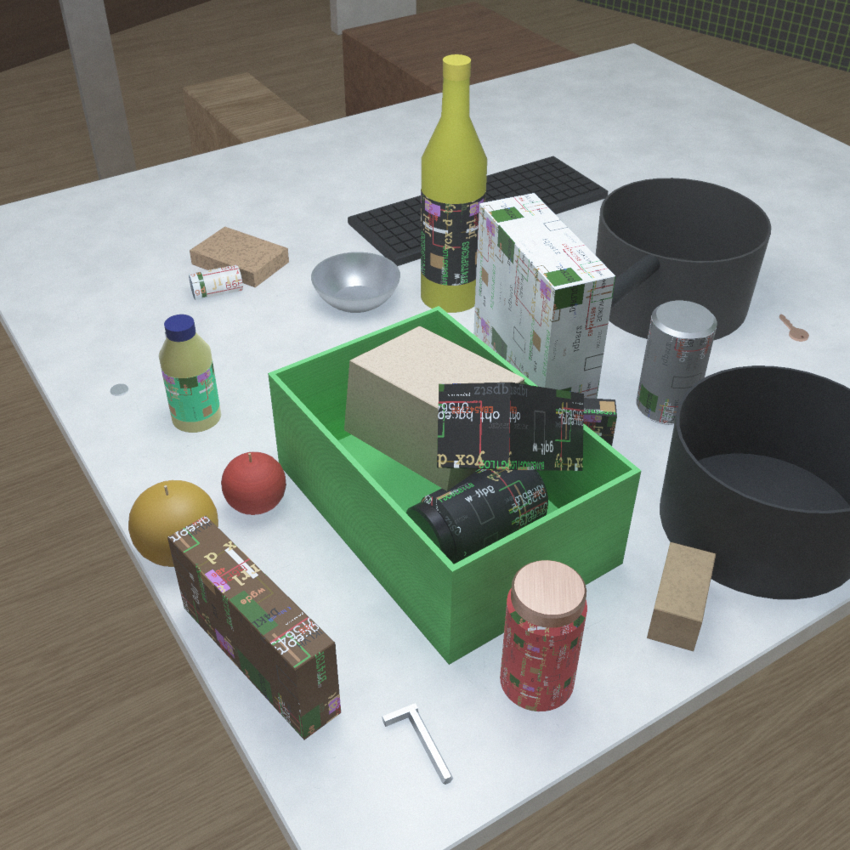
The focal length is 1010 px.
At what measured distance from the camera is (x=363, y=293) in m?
1.278

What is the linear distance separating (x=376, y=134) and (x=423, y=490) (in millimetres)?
817

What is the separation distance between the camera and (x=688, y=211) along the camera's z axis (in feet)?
4.272

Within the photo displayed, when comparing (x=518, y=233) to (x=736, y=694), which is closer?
(x=518, y=233)

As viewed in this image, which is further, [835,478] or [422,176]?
[422,176]

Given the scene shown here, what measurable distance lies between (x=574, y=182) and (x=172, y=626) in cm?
90.0

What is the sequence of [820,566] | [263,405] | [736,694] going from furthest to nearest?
1. [736,694]
2. [263,405]
3. [820,566]

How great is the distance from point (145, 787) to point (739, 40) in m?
3.585

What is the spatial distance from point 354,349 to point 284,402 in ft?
0.316

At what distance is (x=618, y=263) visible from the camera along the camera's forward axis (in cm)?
118.5

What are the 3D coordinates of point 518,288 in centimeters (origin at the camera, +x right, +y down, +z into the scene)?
(9.3, -13.5, 100.3)

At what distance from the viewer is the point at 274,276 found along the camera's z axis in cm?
131.4

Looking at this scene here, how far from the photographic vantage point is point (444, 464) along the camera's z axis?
0.822 meters

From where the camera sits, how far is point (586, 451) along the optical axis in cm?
91.8

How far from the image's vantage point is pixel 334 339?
1211mm

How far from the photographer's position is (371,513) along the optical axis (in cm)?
87.9

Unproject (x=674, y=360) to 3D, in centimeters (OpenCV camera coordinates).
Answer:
(25.5, -6.6, 103.8)
